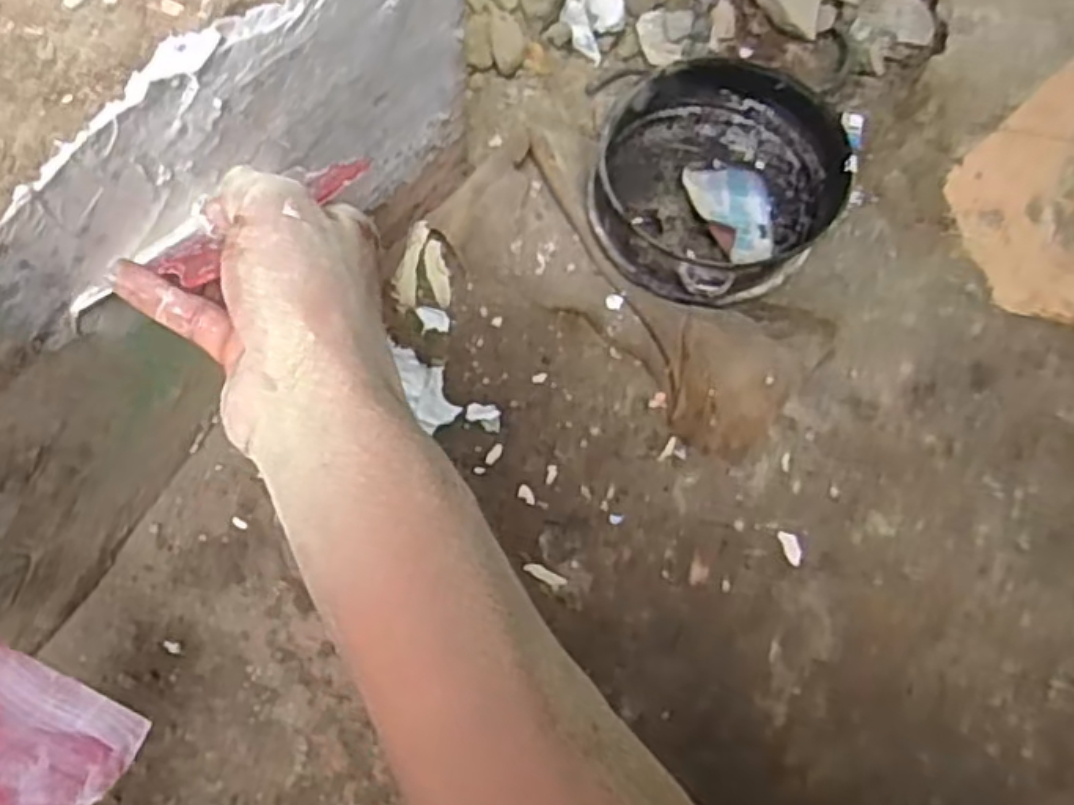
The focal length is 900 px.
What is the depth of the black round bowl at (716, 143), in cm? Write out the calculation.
Edges: (587, 183), (852, 183)
Real size ~ 19.2 cm
Apparent size = 852 - 587 = 265 px
Distance from the camera = focal length * real size / apparent size = 900 * 19.2 / 265 = 65.2 cm
